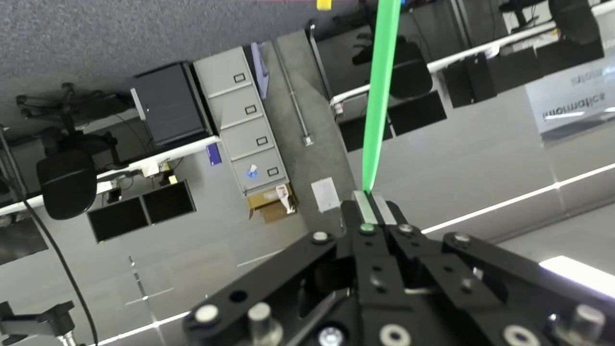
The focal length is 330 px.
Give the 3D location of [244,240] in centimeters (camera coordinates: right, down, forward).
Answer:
(-63.8, 74.4, 362.8)

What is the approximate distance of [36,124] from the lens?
10.237 ft

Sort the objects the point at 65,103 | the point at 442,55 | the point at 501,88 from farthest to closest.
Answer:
the point at 442,55 → the point at 501,88 → the point at 65,103

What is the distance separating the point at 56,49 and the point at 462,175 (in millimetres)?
3732

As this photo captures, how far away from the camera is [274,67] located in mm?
3066

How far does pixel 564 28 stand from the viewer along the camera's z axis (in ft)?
8.86

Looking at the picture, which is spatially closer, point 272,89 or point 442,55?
point 272,89

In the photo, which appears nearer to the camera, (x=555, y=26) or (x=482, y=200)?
(x=555, y=26)

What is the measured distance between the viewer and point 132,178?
3.45 metres

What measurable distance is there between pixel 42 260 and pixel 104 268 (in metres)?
0.69

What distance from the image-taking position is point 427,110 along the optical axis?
10.751ft

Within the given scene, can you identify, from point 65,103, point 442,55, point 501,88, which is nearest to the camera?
point 65,103

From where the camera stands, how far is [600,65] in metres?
3.60

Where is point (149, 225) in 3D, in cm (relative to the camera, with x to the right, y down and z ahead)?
(-159.2, 54.5, 341.3)

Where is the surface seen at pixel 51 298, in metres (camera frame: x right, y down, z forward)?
(-2.810, 1.412, 3.685)

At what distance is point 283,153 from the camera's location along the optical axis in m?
3.12

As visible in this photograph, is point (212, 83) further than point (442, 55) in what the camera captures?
No

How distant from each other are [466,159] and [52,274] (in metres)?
4.75

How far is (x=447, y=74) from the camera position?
10.899 feet

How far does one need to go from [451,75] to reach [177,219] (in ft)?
10.63

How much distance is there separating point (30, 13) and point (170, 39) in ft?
2.78

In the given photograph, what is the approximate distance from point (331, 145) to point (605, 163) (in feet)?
10.20

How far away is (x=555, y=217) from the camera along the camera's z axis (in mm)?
3667
